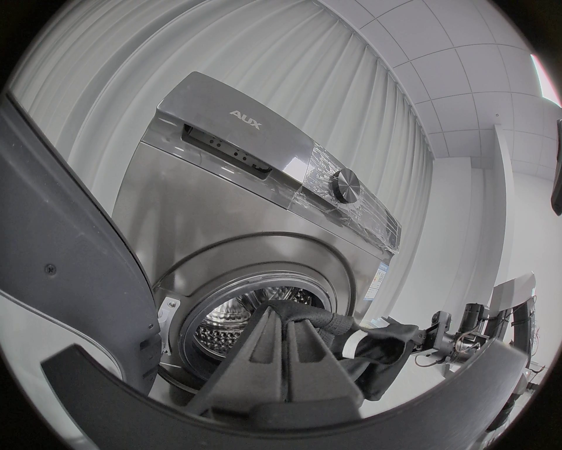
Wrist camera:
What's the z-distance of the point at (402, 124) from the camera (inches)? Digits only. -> 48
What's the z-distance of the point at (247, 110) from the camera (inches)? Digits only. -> 7
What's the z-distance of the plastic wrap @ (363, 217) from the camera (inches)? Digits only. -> 11
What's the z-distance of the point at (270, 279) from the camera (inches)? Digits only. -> 9
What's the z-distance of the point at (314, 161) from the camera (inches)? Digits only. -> 9
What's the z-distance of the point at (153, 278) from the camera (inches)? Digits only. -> 6
